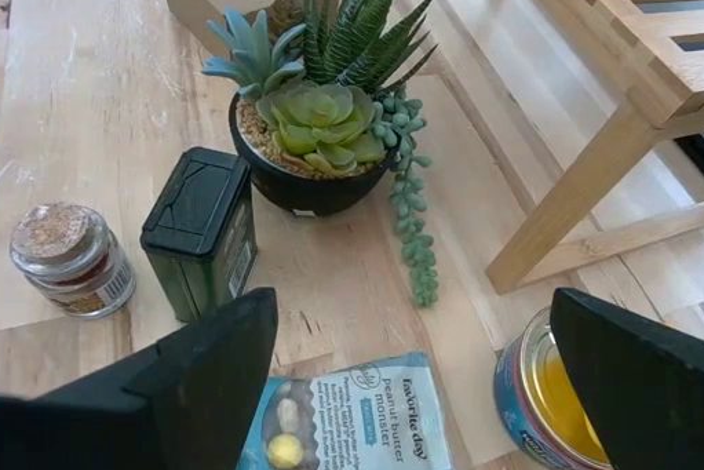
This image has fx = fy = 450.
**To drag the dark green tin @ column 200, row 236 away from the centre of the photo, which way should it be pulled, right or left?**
left

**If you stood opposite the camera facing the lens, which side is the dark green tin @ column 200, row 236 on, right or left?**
right

